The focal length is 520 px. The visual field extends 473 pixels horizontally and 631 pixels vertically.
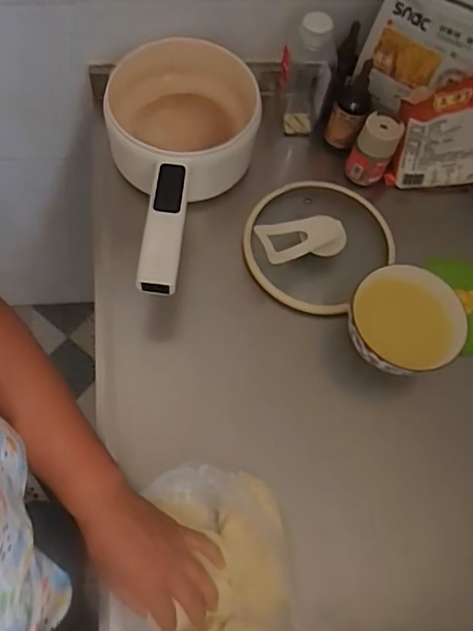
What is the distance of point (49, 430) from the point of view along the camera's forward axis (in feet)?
1.33

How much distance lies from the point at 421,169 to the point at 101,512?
0.59 m

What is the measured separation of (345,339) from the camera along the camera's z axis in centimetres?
67.3

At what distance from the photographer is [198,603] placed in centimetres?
49.3

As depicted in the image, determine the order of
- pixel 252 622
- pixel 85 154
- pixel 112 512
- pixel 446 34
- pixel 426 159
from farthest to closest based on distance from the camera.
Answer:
pixel 85 154 > pixel 426 159 > pixel 446 34 > pixel 252 622 > pixel 112 512

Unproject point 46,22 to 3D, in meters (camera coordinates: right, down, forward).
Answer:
(-0.252, -0.389, 0.669)

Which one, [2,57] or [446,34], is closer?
[446,34]

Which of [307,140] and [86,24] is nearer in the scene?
[86,24]

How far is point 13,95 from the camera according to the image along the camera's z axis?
2.574 ft

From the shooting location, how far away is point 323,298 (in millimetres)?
703

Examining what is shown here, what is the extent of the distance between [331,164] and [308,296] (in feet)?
0.72

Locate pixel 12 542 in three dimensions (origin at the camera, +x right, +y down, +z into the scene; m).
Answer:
(-0.125, 0.125, 0.288)

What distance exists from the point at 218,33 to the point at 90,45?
17.9 cm

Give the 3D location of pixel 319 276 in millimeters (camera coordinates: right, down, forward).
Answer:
(109, -53, 703)

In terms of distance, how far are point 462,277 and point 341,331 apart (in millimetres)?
165

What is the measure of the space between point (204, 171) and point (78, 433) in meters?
0.36

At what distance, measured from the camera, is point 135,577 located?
1.472 ft

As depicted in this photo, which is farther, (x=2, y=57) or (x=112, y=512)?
(x=2, y=57)

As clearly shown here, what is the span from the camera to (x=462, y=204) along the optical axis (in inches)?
30.09

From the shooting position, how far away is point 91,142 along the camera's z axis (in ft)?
2.78

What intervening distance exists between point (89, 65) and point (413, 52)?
44.1 centimetres

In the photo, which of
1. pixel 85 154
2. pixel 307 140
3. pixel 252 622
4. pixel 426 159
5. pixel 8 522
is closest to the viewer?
pixel 8 522

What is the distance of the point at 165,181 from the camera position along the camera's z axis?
625mm
